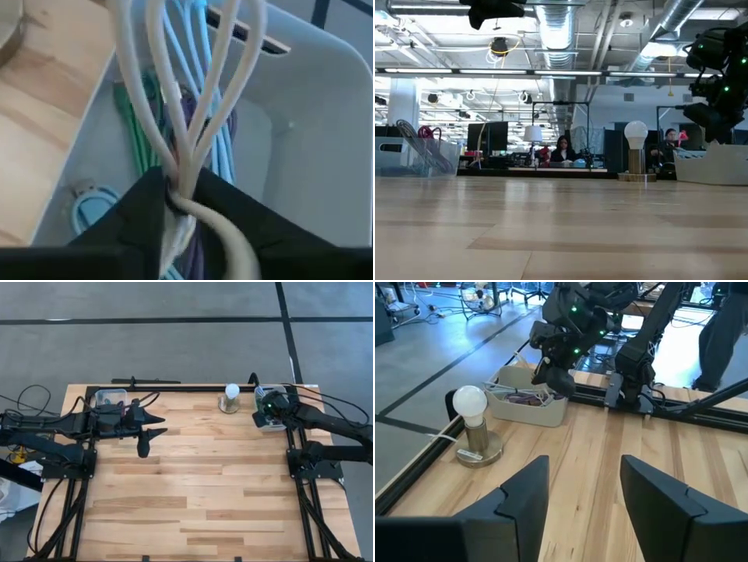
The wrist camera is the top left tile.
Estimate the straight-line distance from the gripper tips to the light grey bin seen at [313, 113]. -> 13.7 cm.
